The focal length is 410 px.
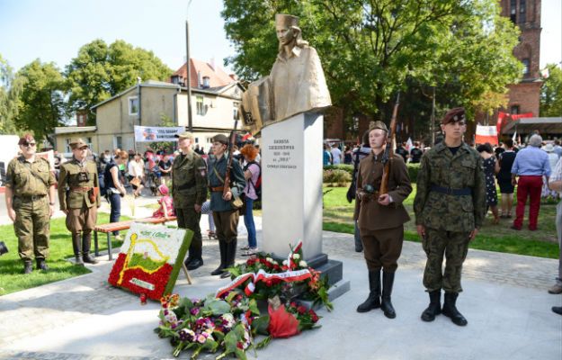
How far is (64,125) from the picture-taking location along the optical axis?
51281mm

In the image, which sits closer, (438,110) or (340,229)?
(340,229)

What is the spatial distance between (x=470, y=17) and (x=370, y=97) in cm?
587

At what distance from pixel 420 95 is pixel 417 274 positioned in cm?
3797

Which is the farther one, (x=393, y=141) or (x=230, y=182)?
(x=230, y=182)

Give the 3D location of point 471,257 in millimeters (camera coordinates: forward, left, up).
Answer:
(6906, -3228, -1317)

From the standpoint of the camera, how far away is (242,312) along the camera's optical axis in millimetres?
4156

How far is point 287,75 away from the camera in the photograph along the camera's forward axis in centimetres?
504

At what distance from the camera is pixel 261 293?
445cm

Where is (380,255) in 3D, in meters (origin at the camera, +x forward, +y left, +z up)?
(4.64, -1.14, -0.85)

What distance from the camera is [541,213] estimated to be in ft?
36.6

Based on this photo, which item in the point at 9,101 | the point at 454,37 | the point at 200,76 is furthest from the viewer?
the point at 200,76

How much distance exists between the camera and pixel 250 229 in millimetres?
7488

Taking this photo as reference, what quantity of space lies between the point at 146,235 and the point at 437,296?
3793 mm

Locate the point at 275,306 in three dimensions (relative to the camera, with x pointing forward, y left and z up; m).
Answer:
(4.27, 0.06, -1.32)

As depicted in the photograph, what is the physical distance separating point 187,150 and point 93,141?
35916 mm

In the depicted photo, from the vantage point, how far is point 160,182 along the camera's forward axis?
17.6 m

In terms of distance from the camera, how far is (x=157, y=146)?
27.2m

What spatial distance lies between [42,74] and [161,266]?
52257mm

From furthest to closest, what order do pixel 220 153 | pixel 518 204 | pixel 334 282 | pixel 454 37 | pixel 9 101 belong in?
1. pixel 9 101
2. pixel 454 37
3. pixel 518 204
4. pixel 220 153
5. pixel 334 282

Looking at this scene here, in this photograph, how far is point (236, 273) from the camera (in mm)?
4660

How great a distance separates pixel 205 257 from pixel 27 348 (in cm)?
334

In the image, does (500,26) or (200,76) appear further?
(200,76)
